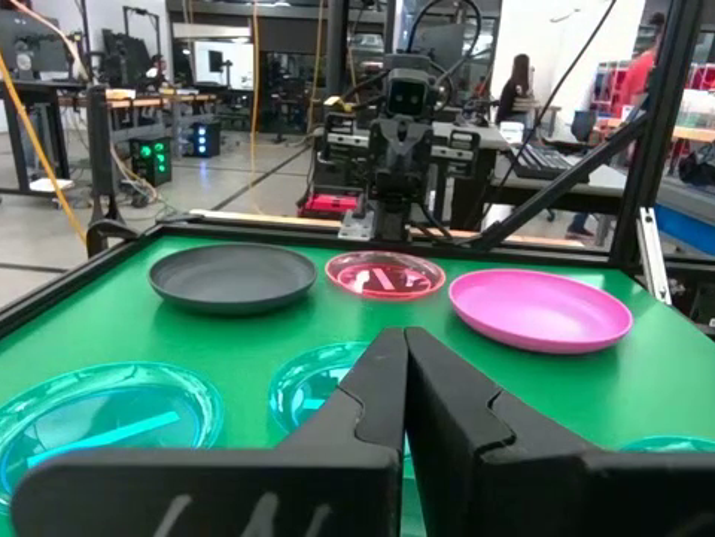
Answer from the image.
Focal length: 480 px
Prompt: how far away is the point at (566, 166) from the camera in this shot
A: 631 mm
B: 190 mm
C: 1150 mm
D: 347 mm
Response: C

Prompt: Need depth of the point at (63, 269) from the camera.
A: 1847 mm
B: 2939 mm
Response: B

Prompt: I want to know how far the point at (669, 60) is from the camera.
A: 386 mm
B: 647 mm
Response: B

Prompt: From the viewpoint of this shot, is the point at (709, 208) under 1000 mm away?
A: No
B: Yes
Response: A

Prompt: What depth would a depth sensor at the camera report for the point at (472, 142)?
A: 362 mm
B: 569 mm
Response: B

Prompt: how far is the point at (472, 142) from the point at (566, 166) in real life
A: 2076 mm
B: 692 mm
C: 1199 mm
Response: B

